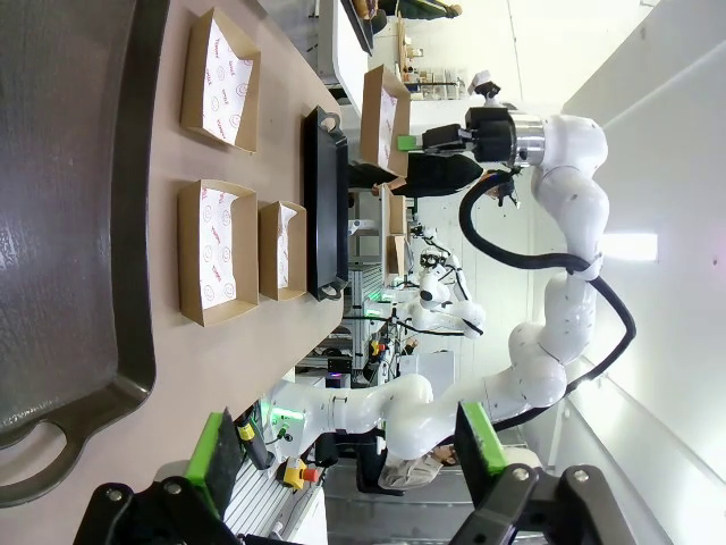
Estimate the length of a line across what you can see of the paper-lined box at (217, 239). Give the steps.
True size ≈ 15.8 cm
Edge pixels: (216, 180), (219, 321)
Apparent size = √((219 - 216)² + (321 - 180)²) = 141 px
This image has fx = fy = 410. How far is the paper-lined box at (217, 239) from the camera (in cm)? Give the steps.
Depth = focal length × true size / apparent size = 410 × 15.8 / 141 = 45.9 cm
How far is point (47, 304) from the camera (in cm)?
22.3
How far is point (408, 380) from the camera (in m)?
1.01
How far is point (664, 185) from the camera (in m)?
2.20
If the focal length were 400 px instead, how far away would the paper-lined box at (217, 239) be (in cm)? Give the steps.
Depth = focal length × true size / apparent size = 400 × 15.8 / 141 = 44.8 cm
